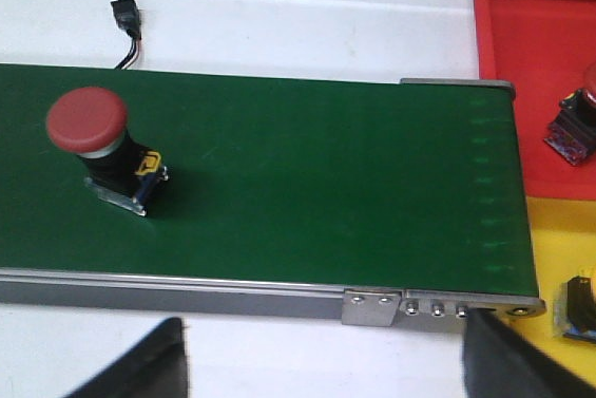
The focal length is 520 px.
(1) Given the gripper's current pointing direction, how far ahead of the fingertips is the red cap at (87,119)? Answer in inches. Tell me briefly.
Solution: Roughly 6.0 inches ahead of the tips.
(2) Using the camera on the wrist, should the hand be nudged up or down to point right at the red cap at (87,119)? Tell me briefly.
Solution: It's up.
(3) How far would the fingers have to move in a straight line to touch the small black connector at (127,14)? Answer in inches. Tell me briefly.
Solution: roughly 17.3 inches
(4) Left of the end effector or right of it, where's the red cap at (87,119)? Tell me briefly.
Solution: Left.
